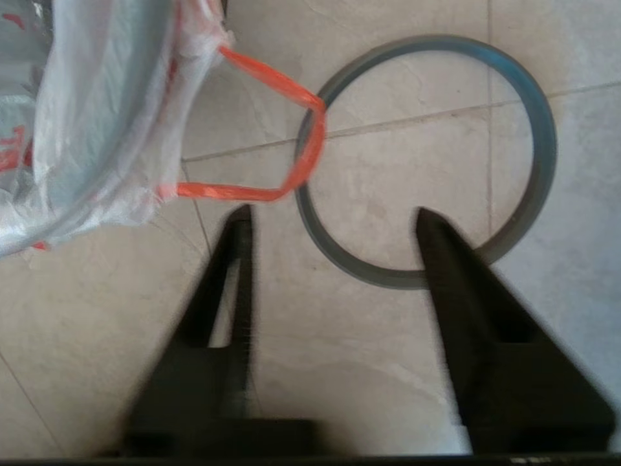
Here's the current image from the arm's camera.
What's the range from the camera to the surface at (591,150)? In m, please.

About 0.411 metres

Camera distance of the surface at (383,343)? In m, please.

About 0.509 metres

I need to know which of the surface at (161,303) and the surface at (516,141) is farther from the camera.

The surface at (161,303)

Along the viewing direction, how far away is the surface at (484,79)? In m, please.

About 0.385 metres

